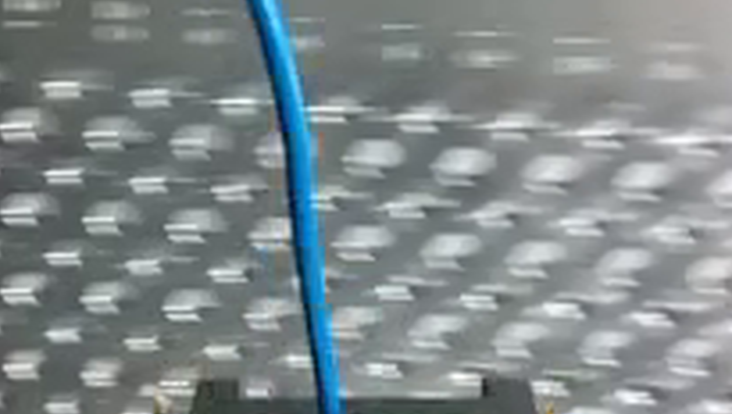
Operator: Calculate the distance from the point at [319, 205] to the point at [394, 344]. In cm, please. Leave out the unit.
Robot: 3.8
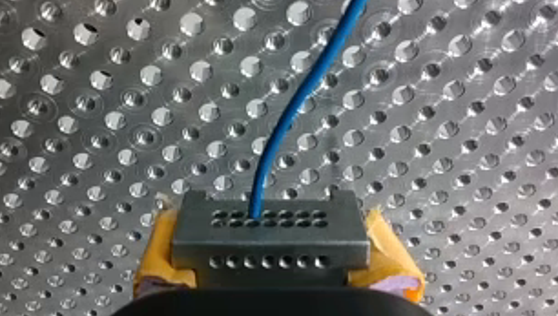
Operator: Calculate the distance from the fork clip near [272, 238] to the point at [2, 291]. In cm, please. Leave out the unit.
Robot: 24.5
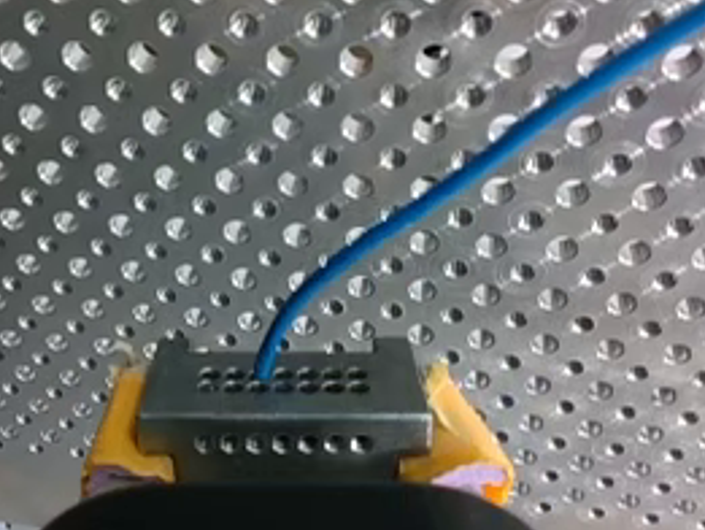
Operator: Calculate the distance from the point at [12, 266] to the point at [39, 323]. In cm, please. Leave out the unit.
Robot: 2.8
